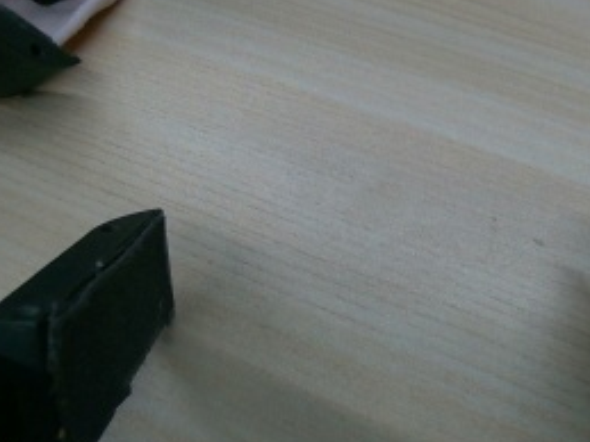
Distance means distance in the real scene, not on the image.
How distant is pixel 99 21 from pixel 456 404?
0.139 meters

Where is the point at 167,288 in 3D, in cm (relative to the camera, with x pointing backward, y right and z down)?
(-9.3, -2.3, 1.2)

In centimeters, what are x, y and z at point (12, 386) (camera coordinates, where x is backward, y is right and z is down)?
(-6.1, -3.2, 1.9)

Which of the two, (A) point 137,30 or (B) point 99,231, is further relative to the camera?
(A) point 137,30

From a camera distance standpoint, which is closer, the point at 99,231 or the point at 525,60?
the point at 99,231

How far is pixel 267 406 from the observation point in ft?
0.314

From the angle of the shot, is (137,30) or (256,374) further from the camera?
(137,30)

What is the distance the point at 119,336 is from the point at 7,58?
0.264 ft

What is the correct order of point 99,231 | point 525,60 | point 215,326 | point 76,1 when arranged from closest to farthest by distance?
point 99,231
point 215,326
point 525,60
point 76,1

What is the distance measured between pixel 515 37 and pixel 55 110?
0.124m

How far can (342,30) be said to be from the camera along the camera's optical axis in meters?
0.135

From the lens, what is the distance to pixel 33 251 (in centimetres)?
11.6

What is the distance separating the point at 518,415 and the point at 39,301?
8.1 cm

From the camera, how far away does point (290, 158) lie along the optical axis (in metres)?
0.119

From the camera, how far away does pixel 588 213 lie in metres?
0.104

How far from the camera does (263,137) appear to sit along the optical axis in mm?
122

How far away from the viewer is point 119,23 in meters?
0.146

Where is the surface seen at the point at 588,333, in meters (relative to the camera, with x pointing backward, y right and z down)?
(-0.093, 0.058, 0.022)

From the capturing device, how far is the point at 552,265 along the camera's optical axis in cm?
10.0

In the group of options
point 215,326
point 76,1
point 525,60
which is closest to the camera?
point 215,326

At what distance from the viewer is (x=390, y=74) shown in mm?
127

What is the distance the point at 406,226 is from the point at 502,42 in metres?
0.062

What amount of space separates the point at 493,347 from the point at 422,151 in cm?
4.7
